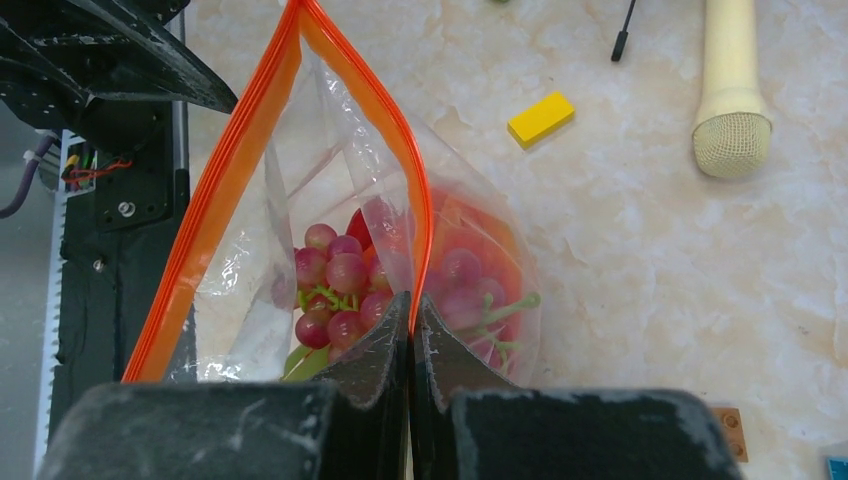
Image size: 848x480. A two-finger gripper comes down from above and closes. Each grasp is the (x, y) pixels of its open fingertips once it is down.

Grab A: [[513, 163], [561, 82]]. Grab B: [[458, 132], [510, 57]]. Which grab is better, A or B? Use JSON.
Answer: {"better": "A", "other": "misses"}

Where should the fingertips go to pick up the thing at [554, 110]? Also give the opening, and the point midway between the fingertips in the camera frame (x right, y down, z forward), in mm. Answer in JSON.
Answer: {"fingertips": [[523, 103], [557, 143]], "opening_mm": 47, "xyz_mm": [97, -100, 360]}

